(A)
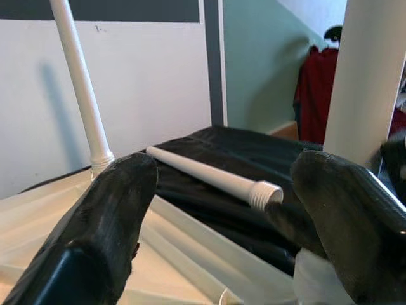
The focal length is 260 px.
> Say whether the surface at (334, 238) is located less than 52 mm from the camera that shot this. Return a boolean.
false
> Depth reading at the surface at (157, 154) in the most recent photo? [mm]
around 697 mm
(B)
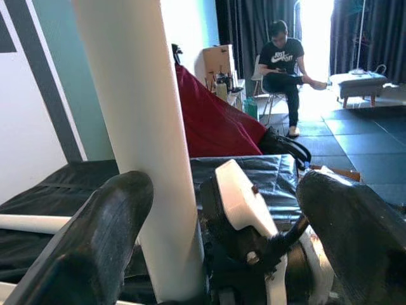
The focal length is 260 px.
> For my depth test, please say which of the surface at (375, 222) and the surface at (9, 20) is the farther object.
the surface at (9, 20)
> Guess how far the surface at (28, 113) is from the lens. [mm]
around 788 mm
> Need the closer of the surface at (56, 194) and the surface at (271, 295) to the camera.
the surface at (271, 295)
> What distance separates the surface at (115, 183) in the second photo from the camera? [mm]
around 79 mm
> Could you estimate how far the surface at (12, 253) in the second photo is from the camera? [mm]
around 497 mm
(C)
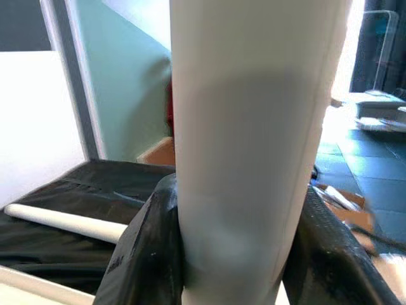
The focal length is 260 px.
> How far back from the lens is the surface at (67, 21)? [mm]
around 824 mm
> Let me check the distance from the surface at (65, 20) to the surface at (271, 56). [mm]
around 984 mm
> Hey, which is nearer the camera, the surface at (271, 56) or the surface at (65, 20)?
the surface at (271, 56)
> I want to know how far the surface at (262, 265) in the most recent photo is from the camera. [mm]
around 63 mm
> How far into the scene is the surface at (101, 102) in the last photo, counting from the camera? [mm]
around 998 mm
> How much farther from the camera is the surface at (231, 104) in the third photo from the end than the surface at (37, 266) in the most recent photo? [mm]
540 mm
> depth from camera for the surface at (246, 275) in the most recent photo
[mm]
around 63 mm
